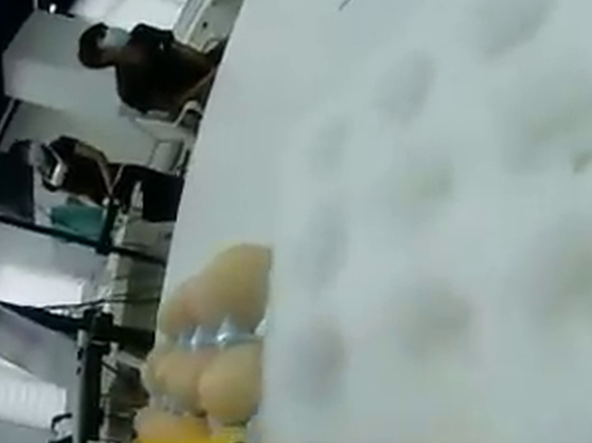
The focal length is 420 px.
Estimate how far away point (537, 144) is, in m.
0.10
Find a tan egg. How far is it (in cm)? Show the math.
Pixel: (231, 380)
Edge pixels: (230, 348), (230, 424)
Size in the image = 424 − 348 = 76 px
Real size ≈ 3.9 cm
Distance = focal length × real size ÷ size in the image = 420 × 3.9 ÷ 76 = 21.6 cm
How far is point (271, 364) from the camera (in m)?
0.19
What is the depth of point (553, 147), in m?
0.10
